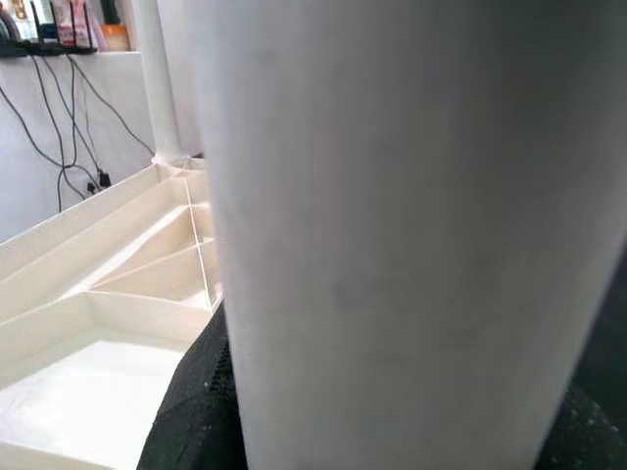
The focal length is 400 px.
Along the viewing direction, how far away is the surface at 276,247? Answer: Maybe 5.0 centimetres.
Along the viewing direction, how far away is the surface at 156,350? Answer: Maybe 24.8 centimetres.
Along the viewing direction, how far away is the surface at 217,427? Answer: Maybe 6.1 centimetres.
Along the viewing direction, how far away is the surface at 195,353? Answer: Maybe 7.0 centimetres.
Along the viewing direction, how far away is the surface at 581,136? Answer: Maybe 4.5 centimetres.
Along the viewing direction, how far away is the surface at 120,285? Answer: Maybe 28.1 centimetres.
